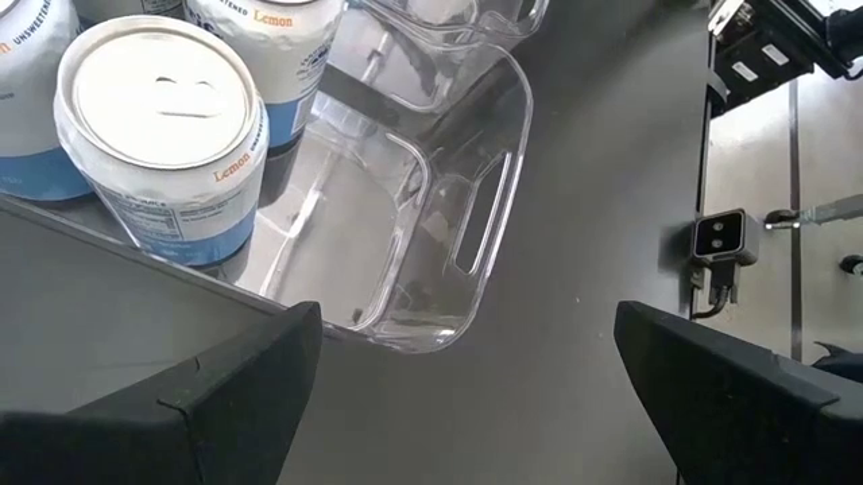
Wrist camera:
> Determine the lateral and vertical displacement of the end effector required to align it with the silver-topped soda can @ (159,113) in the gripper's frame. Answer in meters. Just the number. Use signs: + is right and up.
-0.099, 0.048
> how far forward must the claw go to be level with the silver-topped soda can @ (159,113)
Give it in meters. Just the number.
0.049
